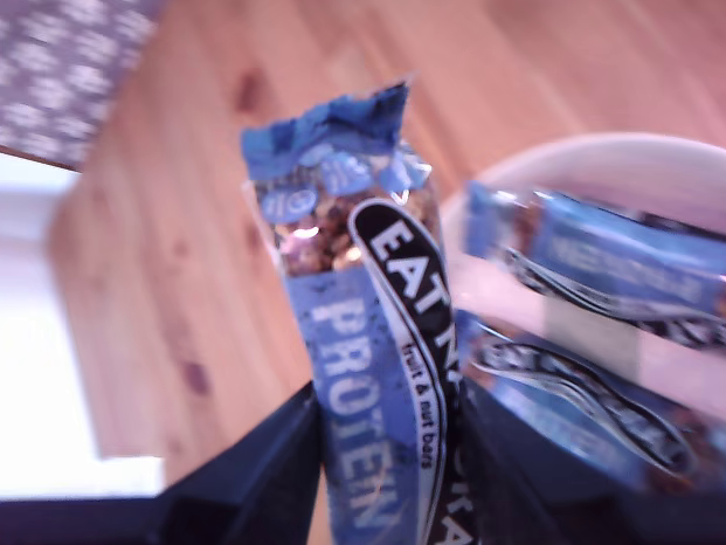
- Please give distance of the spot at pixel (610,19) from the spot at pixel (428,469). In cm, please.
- 21.8 cm
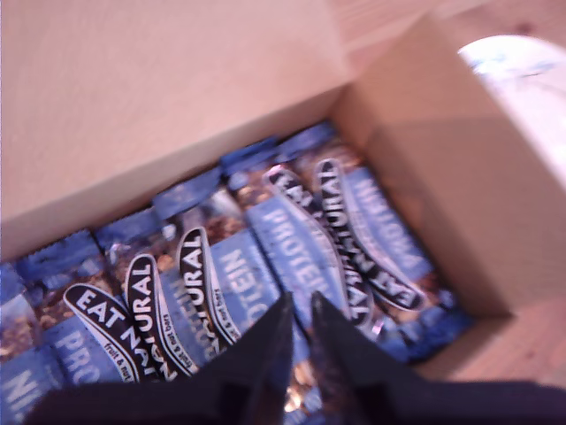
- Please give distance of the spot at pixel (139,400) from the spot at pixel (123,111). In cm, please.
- 13.5 cm
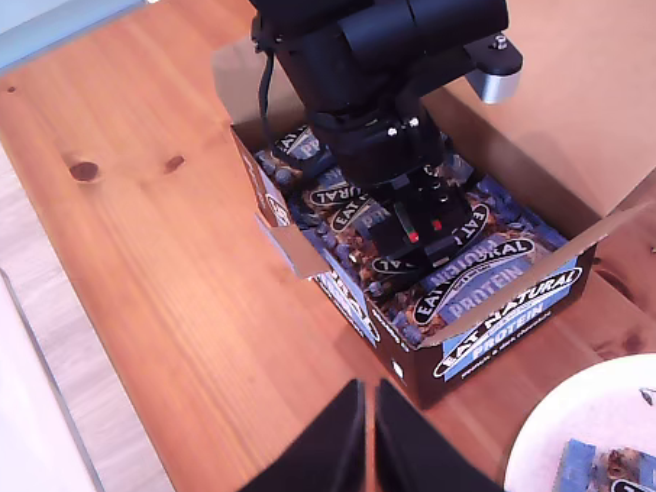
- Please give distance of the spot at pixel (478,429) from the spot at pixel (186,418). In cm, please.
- 19.6 cm
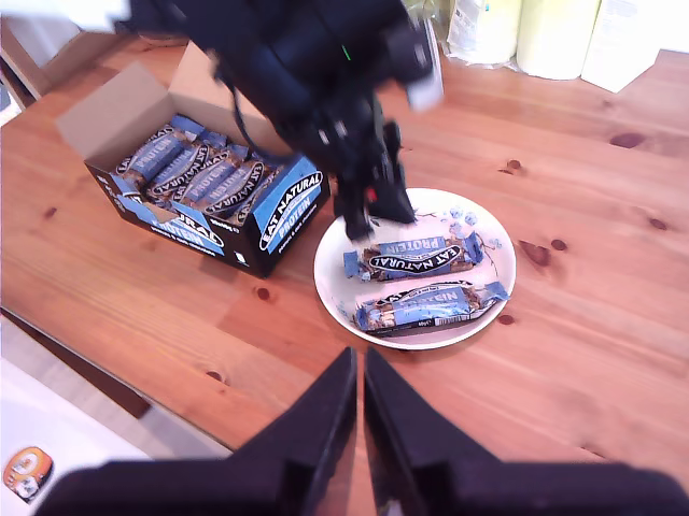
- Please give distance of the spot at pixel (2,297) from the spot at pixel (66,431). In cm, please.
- 22.4 cm
